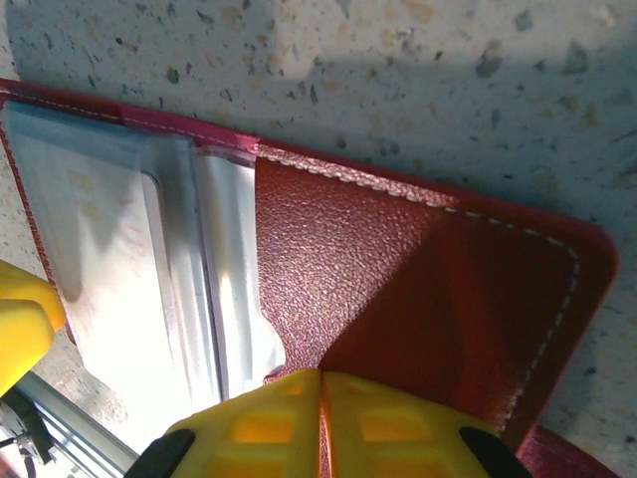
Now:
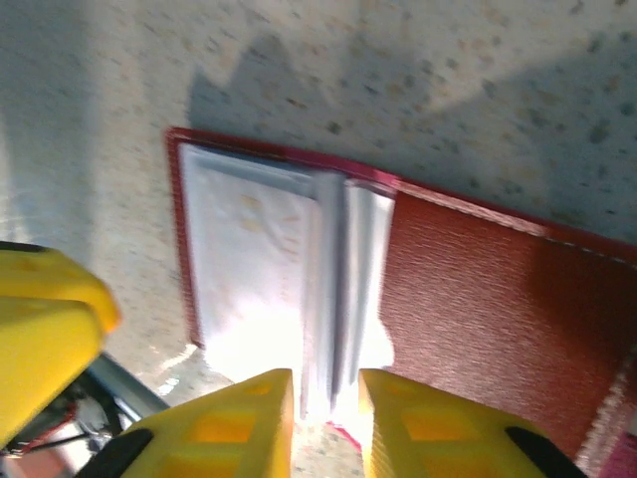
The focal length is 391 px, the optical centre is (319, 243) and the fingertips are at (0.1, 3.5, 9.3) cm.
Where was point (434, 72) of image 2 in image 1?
out of view
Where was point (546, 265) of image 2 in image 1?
[452, 242]
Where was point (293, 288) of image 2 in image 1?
[148, 287]
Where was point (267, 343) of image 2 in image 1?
[139, 349]
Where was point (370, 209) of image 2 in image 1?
[232, 183]
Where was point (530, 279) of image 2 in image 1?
[434, 261]
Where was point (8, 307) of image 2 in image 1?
out of view
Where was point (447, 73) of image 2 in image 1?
out of view
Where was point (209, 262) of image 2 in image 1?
[60, 255]
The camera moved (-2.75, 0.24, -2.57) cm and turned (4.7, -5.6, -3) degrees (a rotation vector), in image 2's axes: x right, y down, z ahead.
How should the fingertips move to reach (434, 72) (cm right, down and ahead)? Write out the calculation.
Match in image 1: out of view, so can't triangulate
Estimated depth: about 8.9 cm
Right of the camera = (x - centre x) * depth / focal length = (434 - 319) * 8.9 / 391 = 2.6 cm
Down from the camera = (y - centre y) * depth / focal length = (72 - 243) * 8.9 / 391 = -3.9 cm
Offset = (right, down, depth) - fingertips = (2.6, -3.9, 8.9) - (0.1, 3.5, 9.3) = (2.5, -7.4, -0.4) cm
If I closed now, would that point be between the fingertips? no
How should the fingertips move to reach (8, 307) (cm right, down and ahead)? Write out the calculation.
Match in image 1: out of view, so can't triangulate
Estimated depth: about 9.8 cm
Right of the camera = (x - centre x) * depth / focal length = (8 - 319) * 9.8 / 391 = -7.8 cm
Down from the camera = (y - centre y) * depth / focal length = (307 - 243) * 9.8 / 391 = 1.6 cm
Offset = (right, down, depth) - fingertips = (-7.8, 1.6, 9.8) - (0.1, 3.5, 9.3) = (-7.9, -1.9, 0.5) cm
If I closed now, would that point be between the fingertips? no
